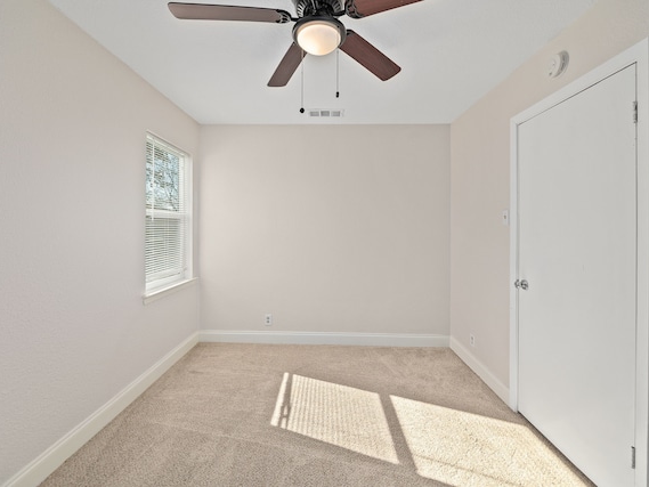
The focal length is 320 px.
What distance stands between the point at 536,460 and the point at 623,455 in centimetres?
46

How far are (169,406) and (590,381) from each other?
8.71ft

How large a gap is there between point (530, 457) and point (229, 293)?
118 inches

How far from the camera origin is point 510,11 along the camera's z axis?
1.72 m

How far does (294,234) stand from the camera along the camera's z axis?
3.60 m

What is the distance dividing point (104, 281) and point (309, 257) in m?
1.99

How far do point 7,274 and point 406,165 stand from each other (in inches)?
131

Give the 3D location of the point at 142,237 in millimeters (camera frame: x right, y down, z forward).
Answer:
(-1475, -45, 2550)

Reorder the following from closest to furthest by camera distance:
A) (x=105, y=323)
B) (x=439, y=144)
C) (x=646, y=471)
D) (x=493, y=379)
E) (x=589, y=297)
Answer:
(x=646, y=471)
(x=589, y=297)
(x=105, y=323)
(x=493, y=379)
(x=439, y=144)

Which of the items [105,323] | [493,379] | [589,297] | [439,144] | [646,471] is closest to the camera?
[646,471]

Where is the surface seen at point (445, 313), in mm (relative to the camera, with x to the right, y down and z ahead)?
(1355, 781, 3543)

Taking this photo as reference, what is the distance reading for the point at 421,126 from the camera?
3524mm

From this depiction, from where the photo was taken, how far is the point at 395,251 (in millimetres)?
3568

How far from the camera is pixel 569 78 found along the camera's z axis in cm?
179

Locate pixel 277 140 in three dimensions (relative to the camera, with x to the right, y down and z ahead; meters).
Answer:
(-0.53, -1.16, 3.57)

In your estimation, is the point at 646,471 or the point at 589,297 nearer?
the point at 646,471

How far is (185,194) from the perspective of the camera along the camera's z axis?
343cm

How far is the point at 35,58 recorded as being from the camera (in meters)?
1.60

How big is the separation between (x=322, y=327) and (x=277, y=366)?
0.76 metres

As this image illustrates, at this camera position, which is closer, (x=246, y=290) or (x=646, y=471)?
(x=646, y=471)

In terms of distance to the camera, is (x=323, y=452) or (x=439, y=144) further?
(x=439, y=144)

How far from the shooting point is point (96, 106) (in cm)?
201

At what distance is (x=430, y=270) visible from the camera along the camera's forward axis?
355 centimetres
